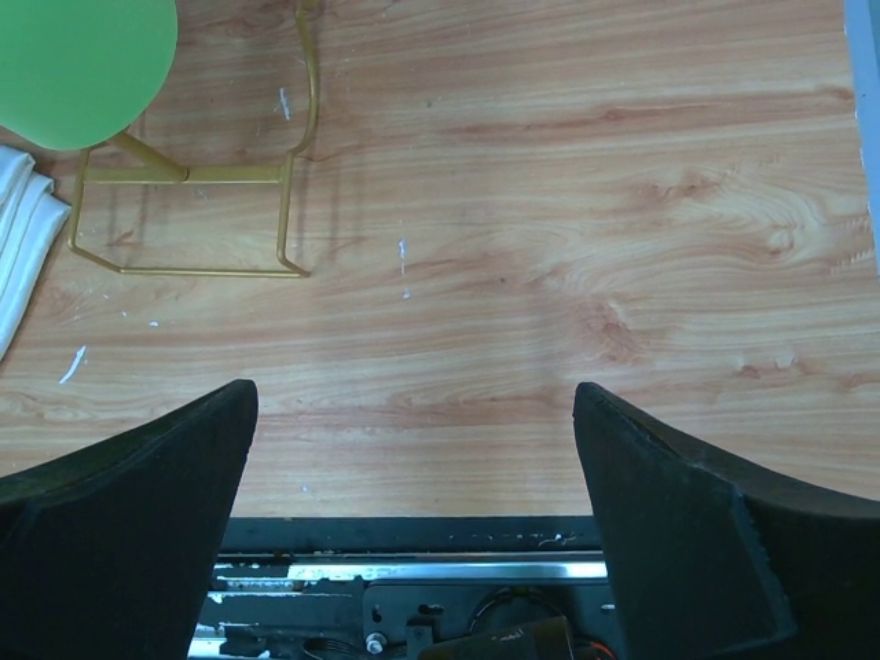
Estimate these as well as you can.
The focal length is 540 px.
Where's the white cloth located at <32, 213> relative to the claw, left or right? Left.
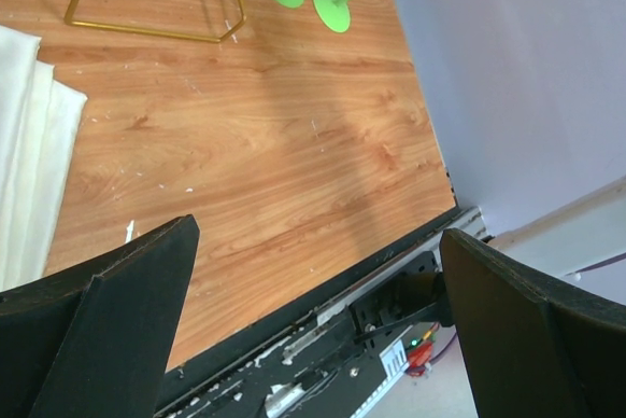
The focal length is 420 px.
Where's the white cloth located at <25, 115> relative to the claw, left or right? Left.
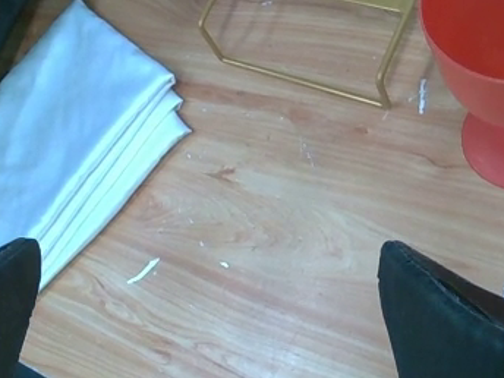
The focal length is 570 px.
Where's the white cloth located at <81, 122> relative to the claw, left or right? Left.
